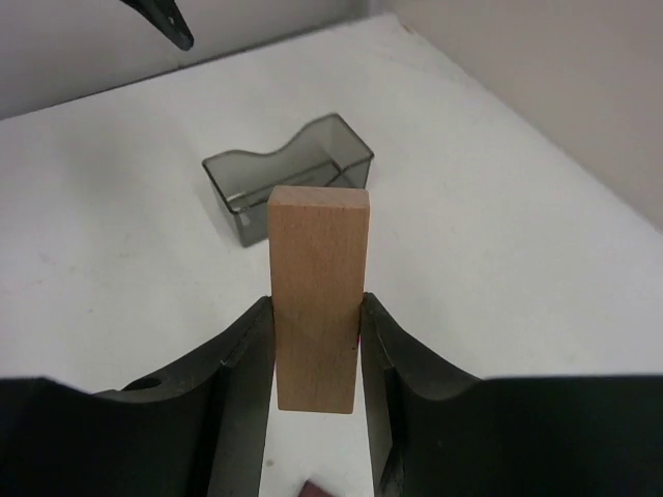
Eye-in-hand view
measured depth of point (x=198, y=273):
0.409 metres
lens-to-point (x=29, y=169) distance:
0.479 metres
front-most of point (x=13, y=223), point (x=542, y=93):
Point (x=13, y=223)
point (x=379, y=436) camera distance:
0.091 metres
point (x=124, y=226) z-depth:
0.439 metres
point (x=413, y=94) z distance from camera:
0.580 metres
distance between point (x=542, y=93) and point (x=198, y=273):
0.471 metres
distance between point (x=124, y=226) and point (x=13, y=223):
0.119 metres
